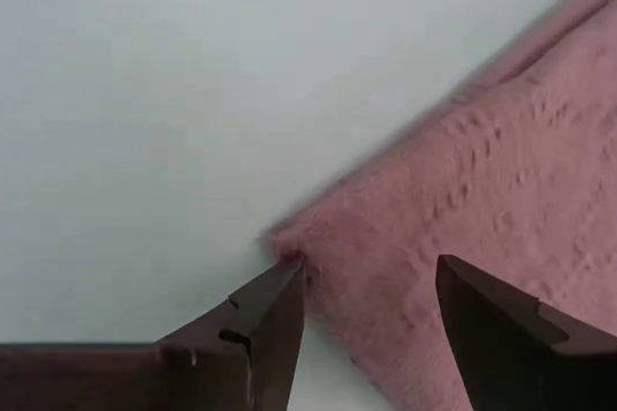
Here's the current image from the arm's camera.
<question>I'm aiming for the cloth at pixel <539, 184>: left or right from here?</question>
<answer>From what I can see, right.</answer>
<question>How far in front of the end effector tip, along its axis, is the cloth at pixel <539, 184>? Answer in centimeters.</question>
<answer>Still 3.7 centimeters.</answer>
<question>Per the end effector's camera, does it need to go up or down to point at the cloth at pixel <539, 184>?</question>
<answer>Up, in the image.</answer>
